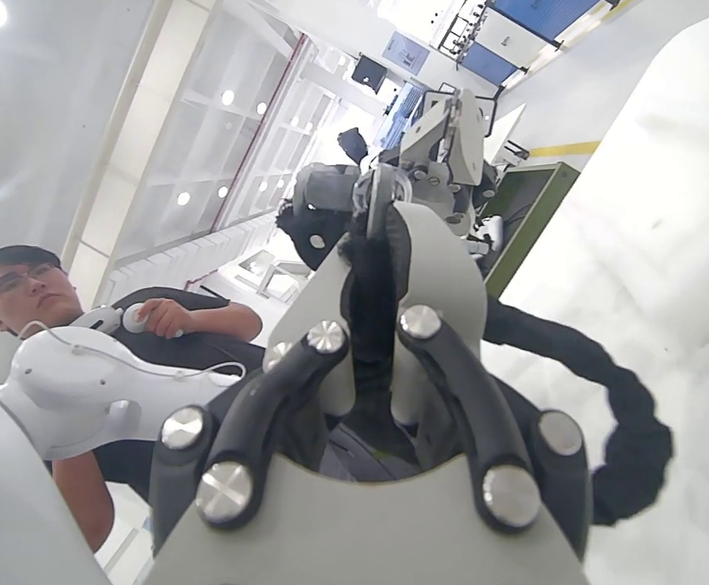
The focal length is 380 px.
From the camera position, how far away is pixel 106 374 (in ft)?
1.777

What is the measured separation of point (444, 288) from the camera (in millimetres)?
105

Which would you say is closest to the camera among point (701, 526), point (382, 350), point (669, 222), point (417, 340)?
point (417, 340)

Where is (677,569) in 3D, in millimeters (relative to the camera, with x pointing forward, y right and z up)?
(216, 188, -163)

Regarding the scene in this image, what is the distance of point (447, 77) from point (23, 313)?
6.453 meters

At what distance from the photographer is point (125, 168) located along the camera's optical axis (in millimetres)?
4412

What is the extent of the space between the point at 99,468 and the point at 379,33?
6.453 metres

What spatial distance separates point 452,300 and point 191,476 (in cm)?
7.2

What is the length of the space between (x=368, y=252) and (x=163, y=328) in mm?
982

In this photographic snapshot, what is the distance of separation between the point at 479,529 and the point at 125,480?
970mm

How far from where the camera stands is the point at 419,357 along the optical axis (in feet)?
0.298

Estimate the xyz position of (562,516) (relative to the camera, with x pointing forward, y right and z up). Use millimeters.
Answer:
(70, 37, -40)

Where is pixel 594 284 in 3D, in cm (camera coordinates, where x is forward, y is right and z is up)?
(41.3, 27.0, 0.7)

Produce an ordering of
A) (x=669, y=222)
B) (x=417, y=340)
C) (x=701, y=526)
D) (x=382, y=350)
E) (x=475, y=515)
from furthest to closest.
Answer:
(x=669, y=222) > (x=701, y=526) > (x=382, y=350) > (x=417, y=340) > (x=475, y=515)

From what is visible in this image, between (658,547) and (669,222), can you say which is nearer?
(658,547)

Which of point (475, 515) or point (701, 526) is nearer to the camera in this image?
point (475, 515)

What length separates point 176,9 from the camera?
3854mm

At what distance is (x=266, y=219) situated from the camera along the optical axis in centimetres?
810.9

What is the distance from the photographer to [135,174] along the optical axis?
174.60 inches

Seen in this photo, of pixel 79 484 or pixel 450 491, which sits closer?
pixel 450 491

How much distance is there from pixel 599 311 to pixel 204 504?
425mm

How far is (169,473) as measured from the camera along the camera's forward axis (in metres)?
0.076

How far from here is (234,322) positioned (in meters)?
1.120
